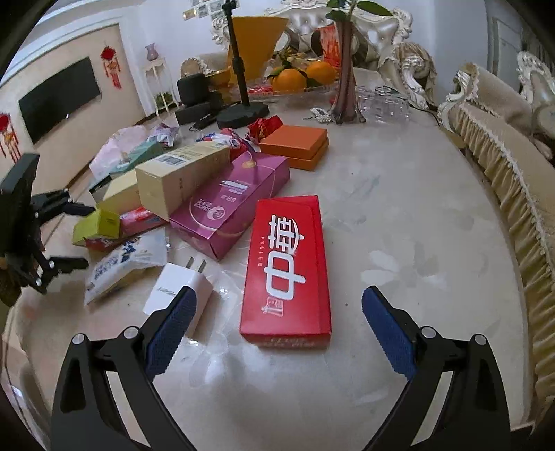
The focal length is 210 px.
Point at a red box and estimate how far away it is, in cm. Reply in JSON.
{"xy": [291, 266], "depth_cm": 12.2}
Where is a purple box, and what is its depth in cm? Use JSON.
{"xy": [231, 205], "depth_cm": 17.6}
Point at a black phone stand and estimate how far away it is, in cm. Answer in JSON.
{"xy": [242, 83], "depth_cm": 37.1}
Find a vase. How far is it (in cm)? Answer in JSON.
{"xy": [345, 80], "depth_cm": 29.5}
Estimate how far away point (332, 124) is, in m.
0.344
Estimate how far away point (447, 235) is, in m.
0.161
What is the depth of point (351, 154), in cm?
26.5
